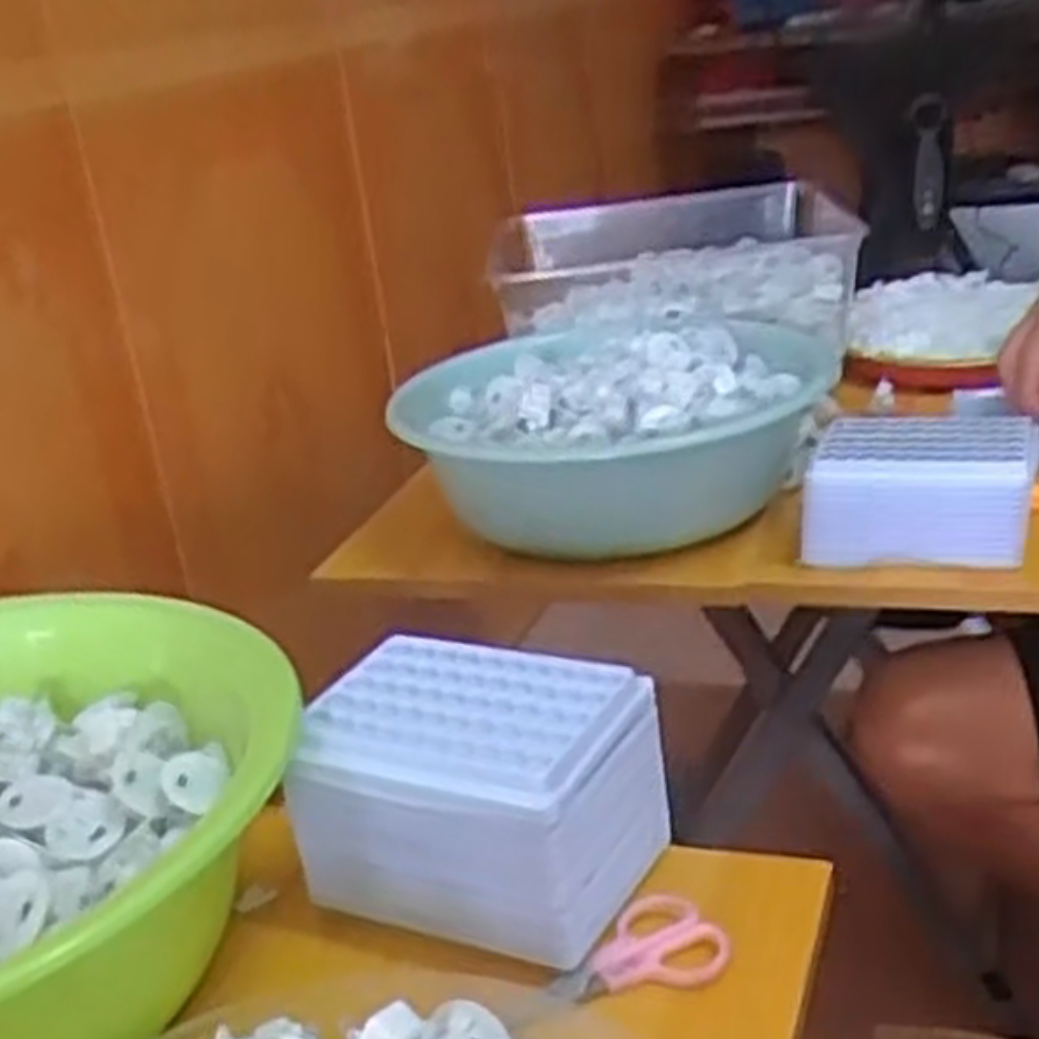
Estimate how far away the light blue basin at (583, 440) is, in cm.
94.0
